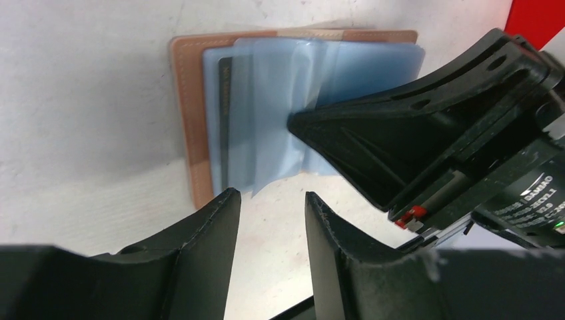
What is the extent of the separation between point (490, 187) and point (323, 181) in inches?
5.60

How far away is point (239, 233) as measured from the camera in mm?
229

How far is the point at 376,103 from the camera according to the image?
0.16m

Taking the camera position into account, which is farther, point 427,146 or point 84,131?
point 427,146

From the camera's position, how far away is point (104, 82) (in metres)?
0.12

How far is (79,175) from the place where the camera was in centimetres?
13.7

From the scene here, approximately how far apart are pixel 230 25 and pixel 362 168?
4.30 inches

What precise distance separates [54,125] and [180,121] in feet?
0.17

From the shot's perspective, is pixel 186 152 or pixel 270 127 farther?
pixel 270 127

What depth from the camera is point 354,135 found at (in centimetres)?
16.8

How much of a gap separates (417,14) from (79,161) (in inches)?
9.51

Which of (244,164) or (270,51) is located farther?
(244,164)

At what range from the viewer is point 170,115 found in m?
0.15

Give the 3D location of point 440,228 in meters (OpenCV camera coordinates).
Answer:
(0.084, 0.034, 0.151)

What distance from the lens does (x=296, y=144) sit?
0.666ft

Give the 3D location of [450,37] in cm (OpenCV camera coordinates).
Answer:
(15.3, -11.4, 25.8)

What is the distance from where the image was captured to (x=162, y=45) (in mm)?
129
